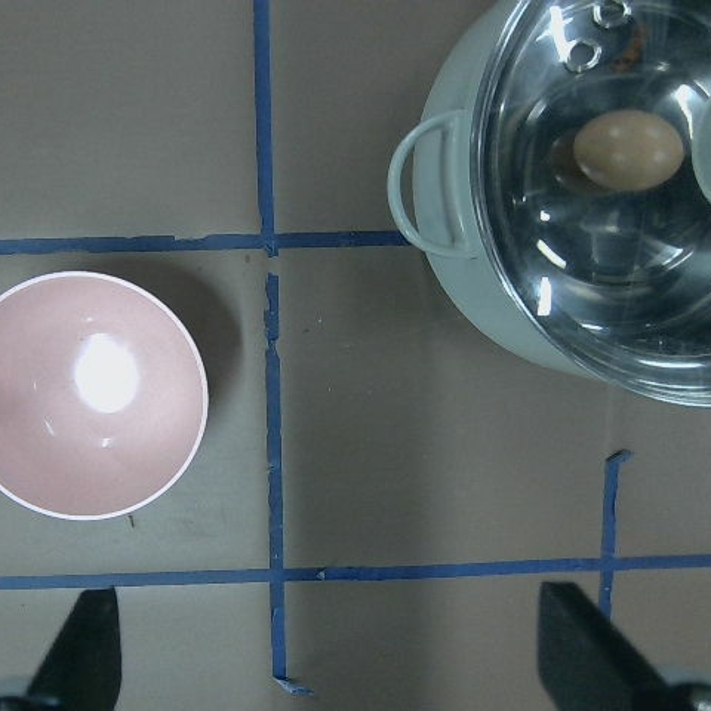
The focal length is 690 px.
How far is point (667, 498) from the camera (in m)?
0.490
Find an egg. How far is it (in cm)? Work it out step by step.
Pixel: (627, 148)
Edges: (628, 110), (628, 190)
Apparent size = 190 - 110 = 80 px
Actual size ≈ 3.5 cm
Distance = focal length · actual size / apparent size = 690 · 3.5 / 80 = 30.2 cm
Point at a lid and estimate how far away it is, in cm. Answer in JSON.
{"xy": [608, 126], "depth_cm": 30.3}
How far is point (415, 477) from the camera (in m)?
0.486
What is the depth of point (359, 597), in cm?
49.9
